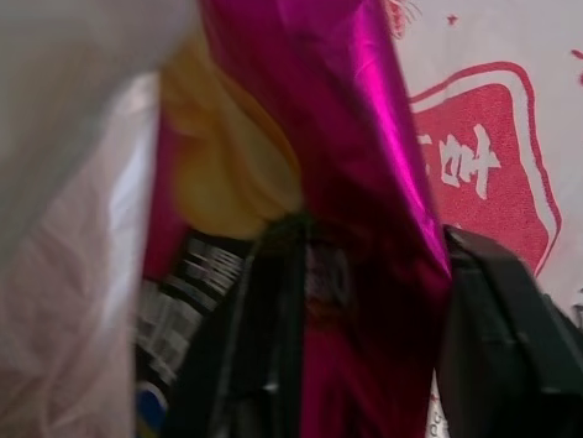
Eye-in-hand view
The estimated distance from the shiny magenta snack packet at (336, 77) to the spot at (300, 327) is 3.8 cm.
The shiny magenta snack packet at (336, 77) lies at roughly 7.3 cm from the camera.
Seen from the camera, the spot at (300, 327) lies at a depth of 7.4 cm.
The camera's distance to the spot at (155, 290) comes out to 14.1 cm.
Seen from the camera, the spot at (379, 231) lies at a depth of 7.9 cm.
The picture puts the spot at (390, 58) at a depth of 7.2 cm.
From the viewpoint of this photo, the spot at (332, 95) is 7.5 cm away.
